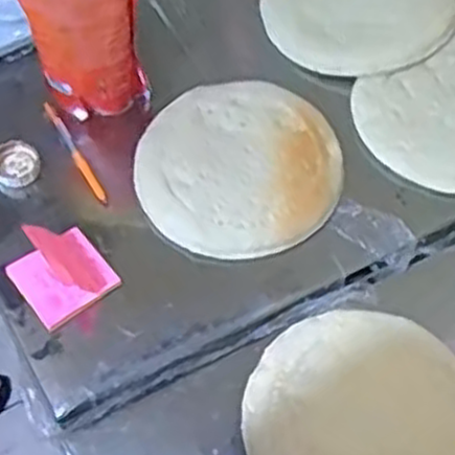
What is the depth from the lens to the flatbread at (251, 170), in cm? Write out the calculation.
Edges: (133, 170), (343, 170)
Physical size parallel to the image plane ≈ 20.1 cm
Size in pixels = 343 − 133 = 210 px
Focal length ≈ 820 px
Depth = focal length × physical size ÷ size in pixels = 820 × 20.1 ÷ 210 = 78.5 cm
